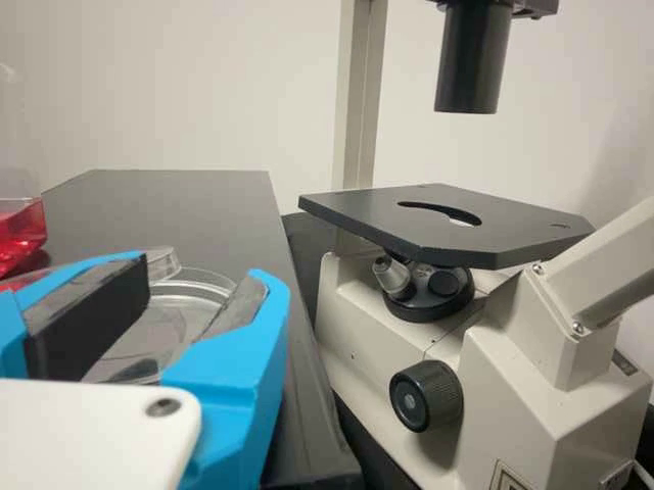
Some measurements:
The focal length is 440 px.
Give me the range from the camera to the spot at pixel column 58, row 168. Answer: 94.8 centimetres
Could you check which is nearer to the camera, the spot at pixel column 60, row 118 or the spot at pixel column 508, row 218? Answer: the spot at pixel column 508, row 218
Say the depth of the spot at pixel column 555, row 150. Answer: 49.4 centimetres
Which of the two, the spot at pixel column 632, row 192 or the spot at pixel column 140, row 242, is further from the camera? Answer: the spot at pixel column 632, row 192
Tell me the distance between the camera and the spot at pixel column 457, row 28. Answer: 29.6 centimetres
